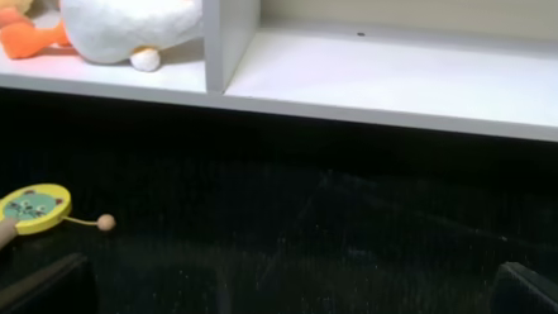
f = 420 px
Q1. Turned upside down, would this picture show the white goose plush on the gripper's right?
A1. yes

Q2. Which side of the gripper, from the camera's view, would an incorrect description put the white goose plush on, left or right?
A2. right

